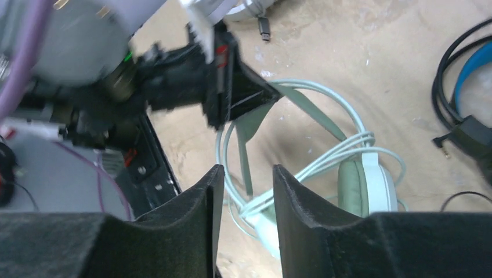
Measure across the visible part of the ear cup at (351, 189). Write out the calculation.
Physical span ≈ 2.9 cm
Endpoints: (337, 190), (366, 188)
Span in the image = √((366 − 337)² + (190 − 188)²) = 29 px
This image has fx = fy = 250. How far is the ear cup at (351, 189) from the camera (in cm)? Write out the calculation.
Distance = focal length × physical span ÷ span in the image = 250 × 2.9 ÷ 29 = 25.0 cm
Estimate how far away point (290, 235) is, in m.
0.090
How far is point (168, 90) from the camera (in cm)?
22.7
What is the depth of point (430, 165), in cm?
31.7
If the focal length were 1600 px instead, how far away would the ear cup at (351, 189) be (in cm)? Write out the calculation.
Distance = focal length × physical span ÷ span in the image = 1600 × 2.9 ÷ 29 = 160.0 cm
